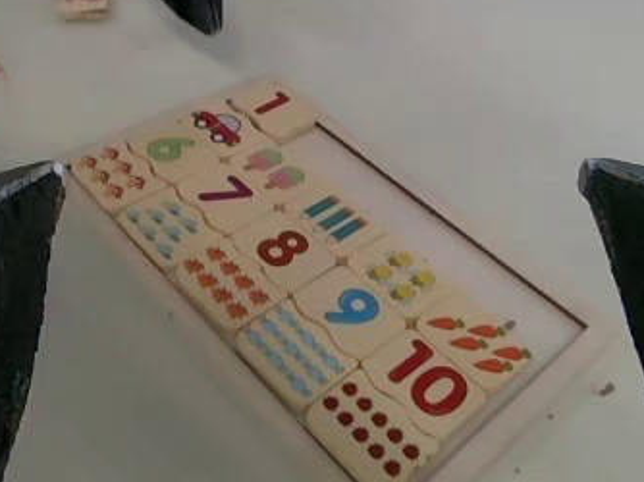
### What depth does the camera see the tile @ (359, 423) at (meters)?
~0.239 m

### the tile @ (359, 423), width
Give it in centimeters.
~3.5 cm

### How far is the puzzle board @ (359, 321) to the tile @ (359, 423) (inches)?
~1.6 in

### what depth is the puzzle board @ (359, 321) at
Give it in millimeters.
~270 mm

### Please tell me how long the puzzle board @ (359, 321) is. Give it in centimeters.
~19.5 cm

